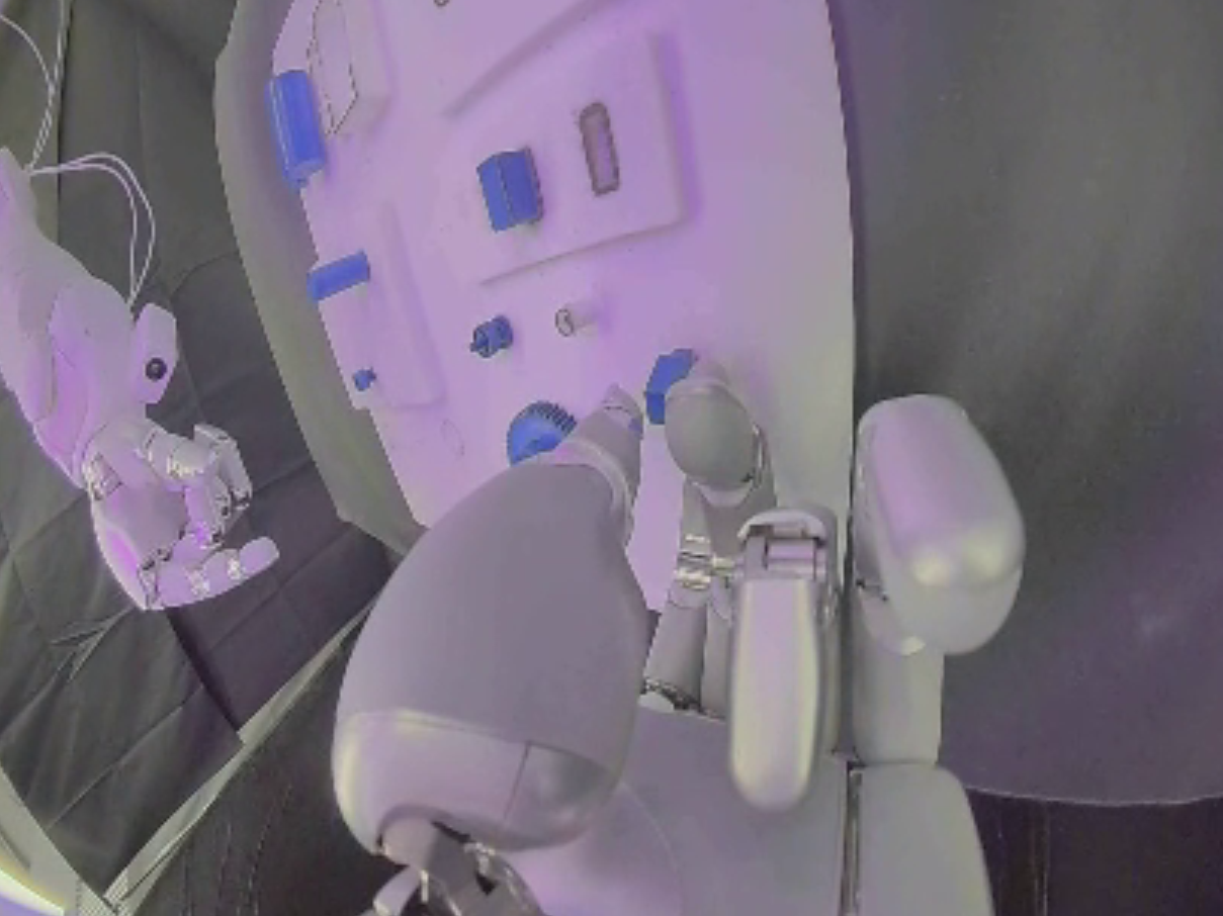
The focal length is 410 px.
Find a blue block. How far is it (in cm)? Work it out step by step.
Pixel: (508, 180)
Endpoints: (501, 152), (520, 222)
Size in pixels = √((520 - 501)² + (222 - 152)²) = 73 px
Physical size ≈ 2.2 cm
Depth = focal length · physical size / size in pixels = 410 · 2.2 / 73 = 12.4 cm
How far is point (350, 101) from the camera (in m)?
0.154
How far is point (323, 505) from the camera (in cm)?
109.1
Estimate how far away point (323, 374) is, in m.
0.402
